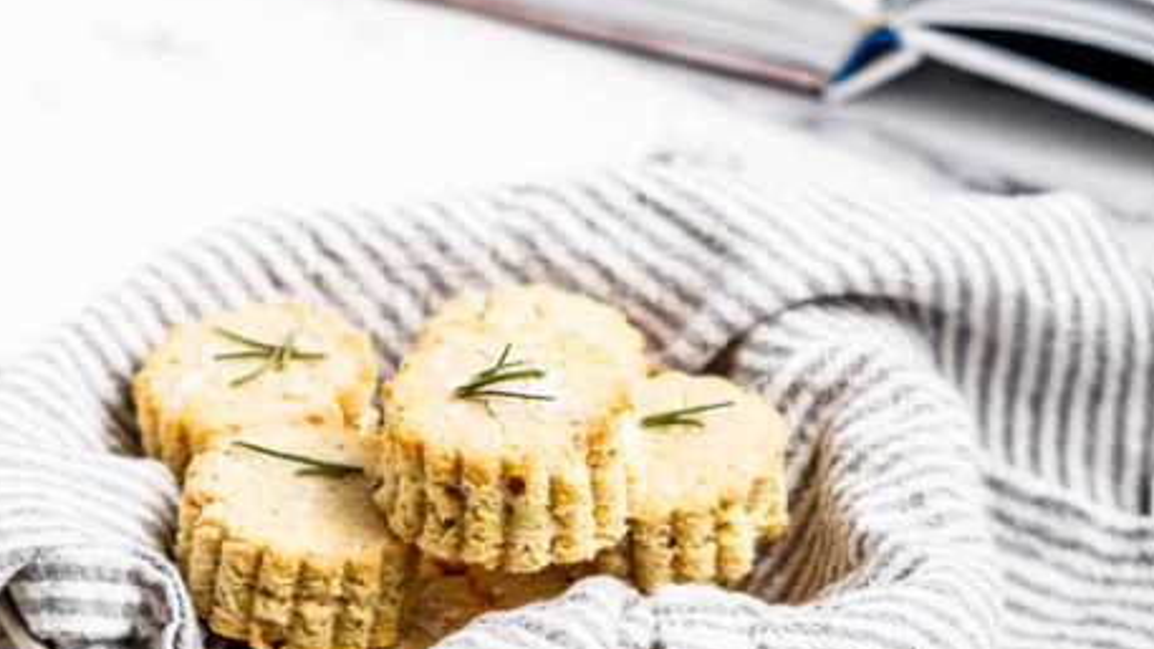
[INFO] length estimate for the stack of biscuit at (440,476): 4.1 inches
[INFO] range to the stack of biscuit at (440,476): 25.4 inches
